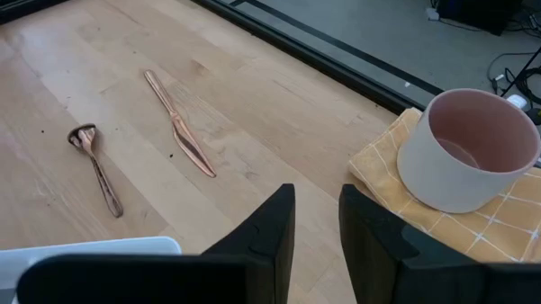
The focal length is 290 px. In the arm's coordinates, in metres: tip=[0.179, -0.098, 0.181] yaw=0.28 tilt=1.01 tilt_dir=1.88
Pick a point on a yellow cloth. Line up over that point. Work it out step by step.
Yellow cloth: at (387, 174)
Going straight down, the gripper lands at: (311, 293)
Error right in the image: about 0.086 m
Error up in the image: about 0.111 m
Image right, in the arm's axes = (cos(yaw), sin(yaw)) = (cos(0.28), sin(0.28)) = (0.961, 0.276)
Image up, in the arm's axes = (-sin(yaw), cos(yaw)) = (-0.276, 0.961)
Move = error right * image right + error up * image up = 0.086 * (0.961, 0.276) + 0.111 * (-0.276, 0.961) = (0.052, 0.130) m
Target = tip + move = (0.179, -0.098) + (0.052, 0.130) = (0.231, 0.032) m
Length of the move = sqrt(0.052^2 + 0.130^2) = 0.140 m
Lined up before moving (within 0.02 m)? 0.140 >= 0.02, so no
